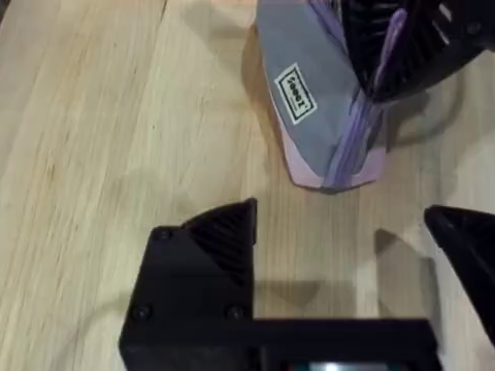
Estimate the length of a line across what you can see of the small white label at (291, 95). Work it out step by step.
Actual span ≈ 1.7 cm
Endpoints: (284, 99), (306, 88)
Apparent span = √((306 - 284)² + (99 - 88)²) = 25 px
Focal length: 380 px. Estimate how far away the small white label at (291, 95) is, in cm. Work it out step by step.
Depth = focal length × actual span / apparent span = 380 × 1.7 / 25 = 25.8 cm
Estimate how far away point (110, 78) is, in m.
0.316
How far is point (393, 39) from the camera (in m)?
0.186
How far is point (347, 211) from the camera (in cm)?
28.8
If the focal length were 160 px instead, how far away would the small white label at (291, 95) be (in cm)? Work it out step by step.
Depth = focal length × actual span / apparent span = 160 × 1.7 / 25 = 10.9 cm
